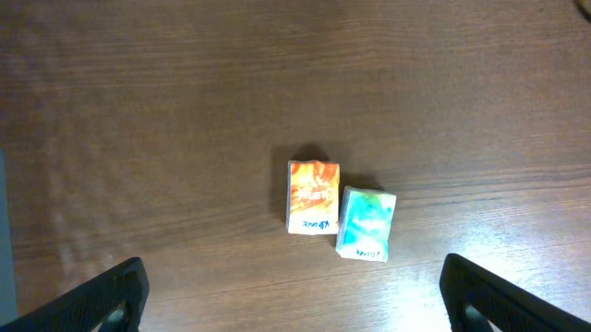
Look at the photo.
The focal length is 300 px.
Measured across, the teal packet comes to 53 mm.
The orange pack is roughly 51 mm across.
The length of the orange pack is about 75 mm.
